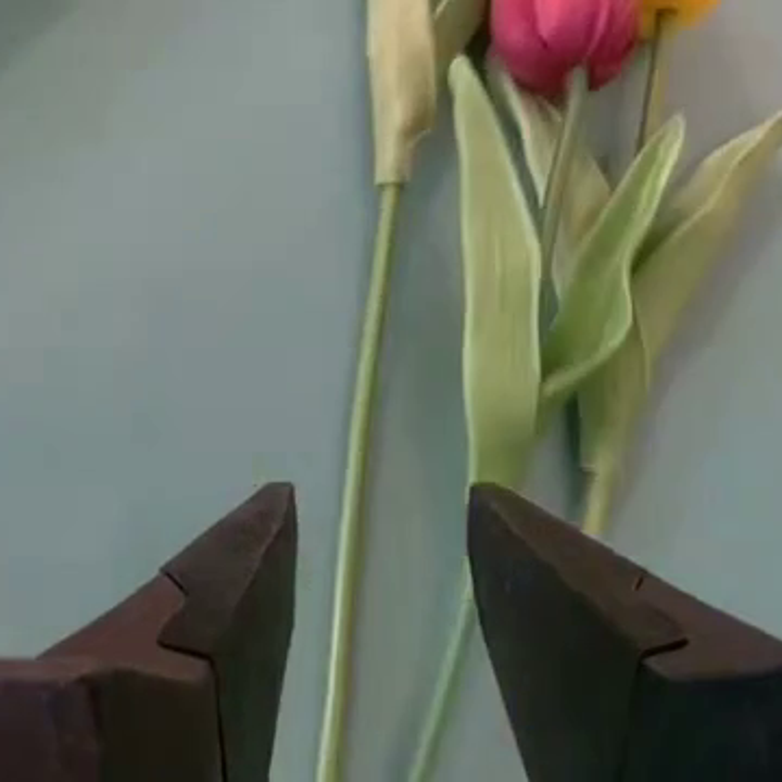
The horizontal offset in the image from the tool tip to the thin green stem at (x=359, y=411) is 0.3 centimeters to the left.
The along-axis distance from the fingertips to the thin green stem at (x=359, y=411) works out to 4.8 centimeters.
